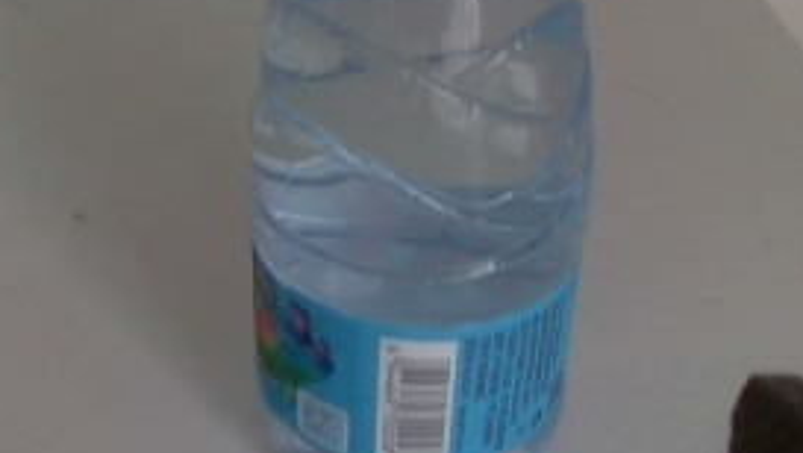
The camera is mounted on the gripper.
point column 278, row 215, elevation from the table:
7.7cm
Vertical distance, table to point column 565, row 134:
9.5cm
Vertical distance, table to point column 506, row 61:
11.4cm
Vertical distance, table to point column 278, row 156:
8.8cm
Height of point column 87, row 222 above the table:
0.0cm
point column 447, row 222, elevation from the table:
8.6cm
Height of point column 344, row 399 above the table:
4.3cm
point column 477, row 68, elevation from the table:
11.3cm
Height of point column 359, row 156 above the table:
9.6cm
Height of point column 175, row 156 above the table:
0.0cm
